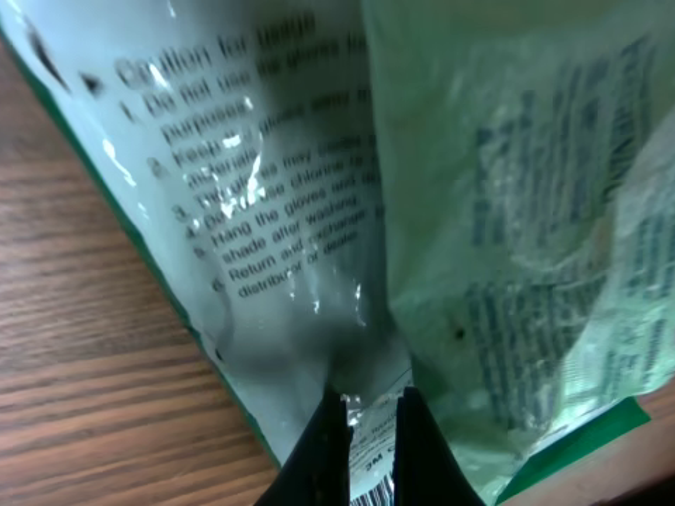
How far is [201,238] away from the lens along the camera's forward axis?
0.072 m

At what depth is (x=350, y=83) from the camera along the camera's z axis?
67 millimetres

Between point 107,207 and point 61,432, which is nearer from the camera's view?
point 107,207

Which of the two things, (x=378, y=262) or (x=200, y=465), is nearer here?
(x=378, y=262)

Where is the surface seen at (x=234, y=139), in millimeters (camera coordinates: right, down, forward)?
(-14, -16, 66)

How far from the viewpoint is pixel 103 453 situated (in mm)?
104

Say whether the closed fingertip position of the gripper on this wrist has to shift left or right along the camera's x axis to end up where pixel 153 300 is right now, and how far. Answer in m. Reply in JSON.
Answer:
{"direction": "left", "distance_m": 0.040}

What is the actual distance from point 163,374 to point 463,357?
0.061 m

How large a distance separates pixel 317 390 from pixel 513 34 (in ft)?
0.246

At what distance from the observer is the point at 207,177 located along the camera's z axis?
67 millimetres

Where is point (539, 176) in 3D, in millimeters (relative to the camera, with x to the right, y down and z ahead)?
(27, -10, 60)

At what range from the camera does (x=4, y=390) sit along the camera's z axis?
8.7 centimetres

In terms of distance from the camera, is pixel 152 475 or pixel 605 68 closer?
pixel 605 68

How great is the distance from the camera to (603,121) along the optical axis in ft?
0.189

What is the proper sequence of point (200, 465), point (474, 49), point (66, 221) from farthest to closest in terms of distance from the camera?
point (200, 465)
point (66, 221)
point (474, 49)

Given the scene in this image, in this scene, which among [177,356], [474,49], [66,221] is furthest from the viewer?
[177,356]

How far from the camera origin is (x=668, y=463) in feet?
0.929

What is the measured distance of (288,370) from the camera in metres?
0.091

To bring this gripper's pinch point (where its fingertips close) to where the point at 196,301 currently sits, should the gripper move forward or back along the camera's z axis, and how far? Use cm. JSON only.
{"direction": "back", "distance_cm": 1.8}

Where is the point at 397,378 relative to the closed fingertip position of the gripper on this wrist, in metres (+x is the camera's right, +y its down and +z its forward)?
(0.006, -0.007, 0.004)

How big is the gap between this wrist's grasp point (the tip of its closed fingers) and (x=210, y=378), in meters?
0.035

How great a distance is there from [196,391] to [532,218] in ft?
0.258

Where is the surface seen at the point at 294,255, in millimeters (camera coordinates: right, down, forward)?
(-7, 0, 78)

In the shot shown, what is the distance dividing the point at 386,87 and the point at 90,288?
0.196 feet

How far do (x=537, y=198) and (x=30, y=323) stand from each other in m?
0.084

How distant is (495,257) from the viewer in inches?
2.61

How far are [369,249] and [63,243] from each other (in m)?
0.050
